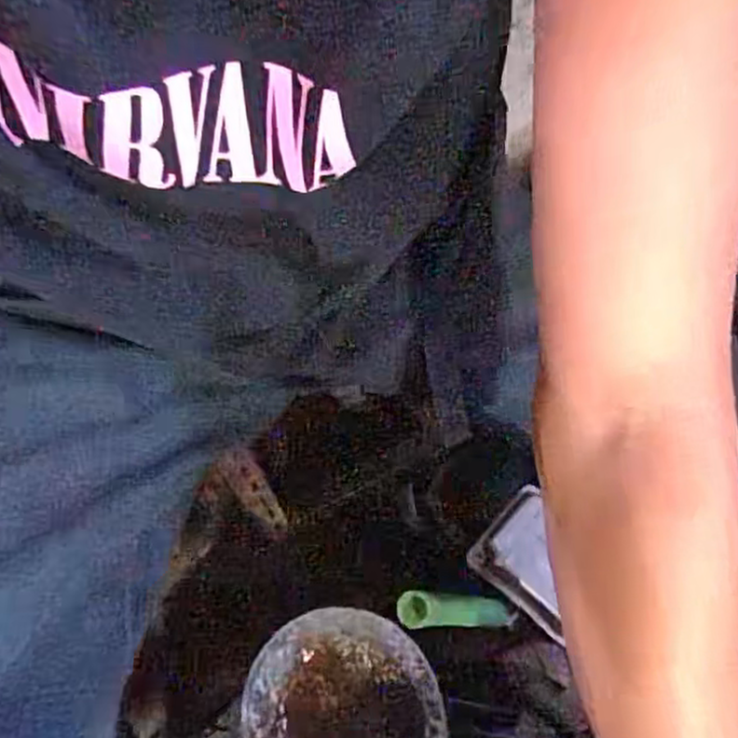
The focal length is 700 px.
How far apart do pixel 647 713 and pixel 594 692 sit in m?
0.023

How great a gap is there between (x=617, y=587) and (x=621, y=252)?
0.132 meters

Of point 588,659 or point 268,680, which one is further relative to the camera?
point 268,680

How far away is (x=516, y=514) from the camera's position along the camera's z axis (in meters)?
0.467

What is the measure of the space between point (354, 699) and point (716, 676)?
237 millimetres

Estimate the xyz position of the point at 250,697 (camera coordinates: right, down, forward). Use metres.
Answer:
(-0.072, 0.199, 0.421)

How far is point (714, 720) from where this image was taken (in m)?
0.269

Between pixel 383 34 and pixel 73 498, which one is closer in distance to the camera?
pixel 383 34

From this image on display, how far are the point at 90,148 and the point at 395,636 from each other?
1.053ft

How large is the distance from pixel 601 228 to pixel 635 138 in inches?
1.30

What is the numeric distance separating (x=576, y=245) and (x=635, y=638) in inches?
6.13

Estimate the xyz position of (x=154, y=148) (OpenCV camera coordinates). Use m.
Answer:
(-0.086, -0.088, 0.279)

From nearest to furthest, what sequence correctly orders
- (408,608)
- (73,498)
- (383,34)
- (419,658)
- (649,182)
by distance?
(649,182) → (383,34) → (408,608) → (419,658) → (73,498)

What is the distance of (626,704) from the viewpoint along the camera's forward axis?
279mm

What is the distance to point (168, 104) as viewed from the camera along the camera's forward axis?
10.58 inches

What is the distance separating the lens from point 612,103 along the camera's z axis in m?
0.247

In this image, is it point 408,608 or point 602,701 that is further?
point 408,608

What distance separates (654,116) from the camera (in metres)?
0.240

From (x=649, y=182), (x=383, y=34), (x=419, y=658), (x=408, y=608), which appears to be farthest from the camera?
(x=419, y=658)

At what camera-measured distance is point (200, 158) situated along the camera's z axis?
11.88 inches

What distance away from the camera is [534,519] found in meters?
0.466

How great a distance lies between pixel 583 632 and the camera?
291mm

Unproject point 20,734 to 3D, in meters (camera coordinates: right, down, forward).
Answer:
(-0.214, 0.225, 0.428)
